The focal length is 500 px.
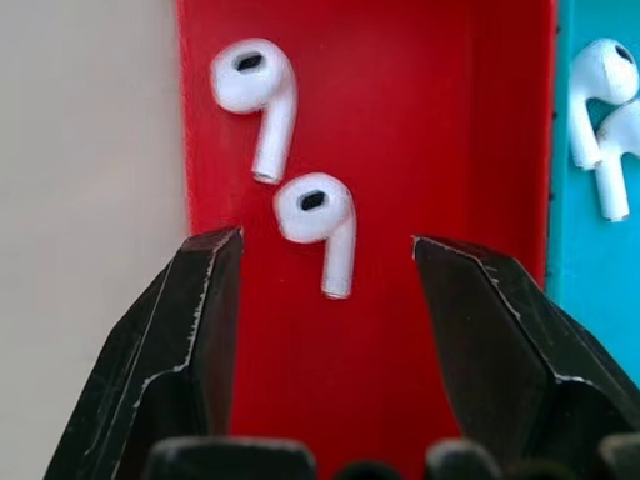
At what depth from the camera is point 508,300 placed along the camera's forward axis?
0.073 metres

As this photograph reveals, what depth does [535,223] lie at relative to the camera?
116mm

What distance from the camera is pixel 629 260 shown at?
6.33 inches

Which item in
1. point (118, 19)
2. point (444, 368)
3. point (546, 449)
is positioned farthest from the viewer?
point (118, 19)

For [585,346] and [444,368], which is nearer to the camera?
[585,346]

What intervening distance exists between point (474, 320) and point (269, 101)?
0.266 feet

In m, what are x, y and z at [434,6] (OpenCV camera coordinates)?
(0.033, -0.067, 0.140)

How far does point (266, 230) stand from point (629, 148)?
0.364ft

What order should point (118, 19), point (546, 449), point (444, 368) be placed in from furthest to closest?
point (118, 19) > point (444, 368) > point (546, 449)

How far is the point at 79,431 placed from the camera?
56mm

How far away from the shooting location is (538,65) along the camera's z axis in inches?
4.41

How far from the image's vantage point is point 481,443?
77 mm

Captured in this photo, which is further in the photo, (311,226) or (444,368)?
(311,226)

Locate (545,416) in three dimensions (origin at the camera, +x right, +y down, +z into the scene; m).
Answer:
(0.029, 0.023, 0.066)

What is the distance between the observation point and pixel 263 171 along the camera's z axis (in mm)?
133

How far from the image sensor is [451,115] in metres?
0.145

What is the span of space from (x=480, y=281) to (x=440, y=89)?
8.4cm

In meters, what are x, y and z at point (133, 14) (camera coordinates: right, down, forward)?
(-0.050, -0.061, 0.127)

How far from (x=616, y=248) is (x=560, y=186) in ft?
0.205

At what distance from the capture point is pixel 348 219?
136mm

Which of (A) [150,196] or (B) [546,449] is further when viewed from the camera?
(A) [150,196]

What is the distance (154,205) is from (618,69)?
13.8 cm

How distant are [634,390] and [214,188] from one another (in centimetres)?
10.3
